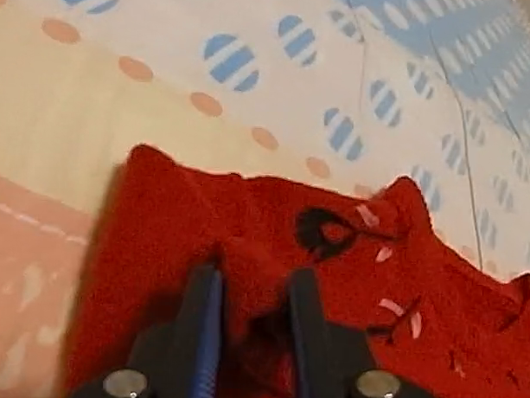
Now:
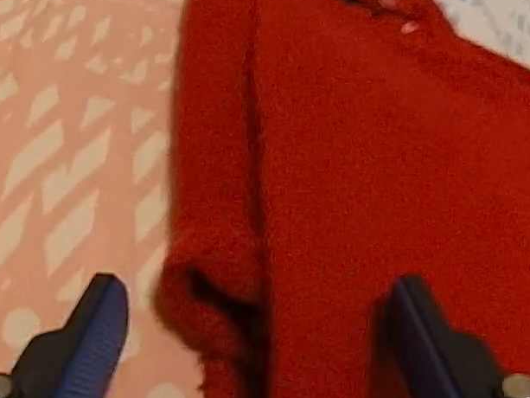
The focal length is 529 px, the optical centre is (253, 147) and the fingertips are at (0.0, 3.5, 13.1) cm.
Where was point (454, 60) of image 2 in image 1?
[423, 299]
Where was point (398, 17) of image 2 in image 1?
[376, 240]
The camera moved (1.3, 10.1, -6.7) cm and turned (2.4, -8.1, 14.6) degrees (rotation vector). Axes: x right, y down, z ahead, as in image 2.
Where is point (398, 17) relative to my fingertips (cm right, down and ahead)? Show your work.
In image 1: (376, 240)
Lens distortion: small
With the camera's turn undone = (376, 240) rotated by (-2.4, 8.1, -14.6) degrees = (482, 222)
Disparity in y = 222 − 17 = 205 px
Pixels from centre = 222 − 147 = 75 px
Depth = (focal length × move down − pixels from centre × move ahead) ÷ disparity = (529 × 10.1 − 75 × (-6.7)) ÷ 205 = (5342.9 − (-502.5)) ÷ 205 = 5845.4 ÷ 205 = 28.5 cm
Right of the camera ≈ 8.2 cm
Down from the camera ≈ -7.3 cm
Offset = (right, down, depth) − fingertips = (8.2, -7.3, 28.5) − (0.0, 3.5, 13.1) = (8.2, -10.8, 15.4) cm
Between the fingers? no
